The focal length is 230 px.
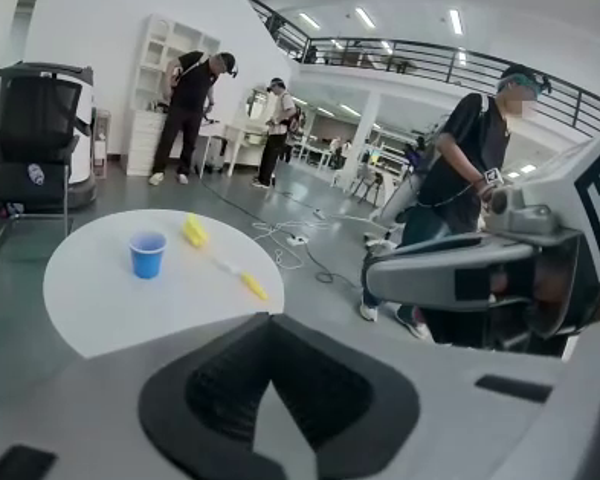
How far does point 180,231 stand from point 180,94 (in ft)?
7.37

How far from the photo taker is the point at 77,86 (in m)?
0.80

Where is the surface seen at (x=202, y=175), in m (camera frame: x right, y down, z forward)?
(-1.352, -0.887, 2.907)

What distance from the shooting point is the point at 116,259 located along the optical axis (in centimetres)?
39.0

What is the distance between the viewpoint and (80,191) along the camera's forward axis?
121.8 cm

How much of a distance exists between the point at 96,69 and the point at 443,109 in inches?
216.56

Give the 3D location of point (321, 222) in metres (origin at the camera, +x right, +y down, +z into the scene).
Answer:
(0.272, -0.219, 2.909)

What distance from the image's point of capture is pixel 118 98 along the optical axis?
73.10 inches

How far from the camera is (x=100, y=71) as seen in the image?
152.6 centimetres

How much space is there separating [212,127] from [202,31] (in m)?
1.36

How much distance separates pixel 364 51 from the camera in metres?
4.17

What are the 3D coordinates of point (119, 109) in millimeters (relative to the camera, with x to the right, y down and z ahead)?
(-2121, -1509, 1943)

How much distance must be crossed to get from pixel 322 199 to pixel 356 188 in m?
1.34

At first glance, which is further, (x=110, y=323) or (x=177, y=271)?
(x=177, y=271)

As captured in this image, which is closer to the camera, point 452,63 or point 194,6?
point 194,6

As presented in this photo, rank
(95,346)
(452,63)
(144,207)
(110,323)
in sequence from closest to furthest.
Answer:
(95,346) < (110,323) < (144,207) < (452,63)

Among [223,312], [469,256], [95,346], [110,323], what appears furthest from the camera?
[223,312]

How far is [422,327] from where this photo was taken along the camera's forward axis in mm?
1649

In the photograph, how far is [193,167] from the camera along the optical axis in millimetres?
2848

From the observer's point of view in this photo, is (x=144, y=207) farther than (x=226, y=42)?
No

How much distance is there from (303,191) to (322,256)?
1.92 meters

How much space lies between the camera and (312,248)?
2251mm

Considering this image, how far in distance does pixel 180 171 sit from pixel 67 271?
2576 millimetres
